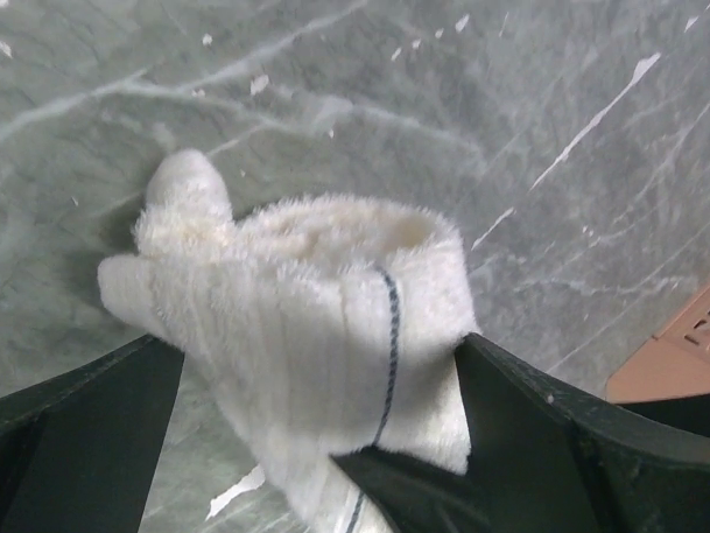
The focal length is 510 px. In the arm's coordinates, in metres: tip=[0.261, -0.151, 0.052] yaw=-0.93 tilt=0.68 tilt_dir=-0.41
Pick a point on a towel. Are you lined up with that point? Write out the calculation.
Towel: pixel (309, 300)
Spot straight below the gripper: (245, 271)
Error right in the picture ≈ -0.007 m, after correcting for the viewing angle (in raw pixels, the point is right of the landing spot)
Error up in the picture ≈ 0.023 m, after correcting for the viewing angle (in raw pixels, the point is below the landing spot)
Picture right, in the arm's axes = (cos(yaw), sin(yaw)) = (cos(-0.93), sin(-0.93)) = (0.598, -0.802)
Picture up, in the arm's axes = (-sin(yaw), cos(yaw)) = (0.802, 0.598)
Move = error right * picture right + error up * picture up = -0.007 * (0.598, -0.802) + 0.023 * (0.802, 0.598) = (0.014, 0.019) m
Target = tip + move = (0.261, -0.151) + (0.014, 0.019) = (0.275, -0.132) m
Distance to move = sqrt(0.014^2 + 0.019^2) = 0.024 m
Lined up (within 0.02 m)? 0.024 >= 0.02, so no
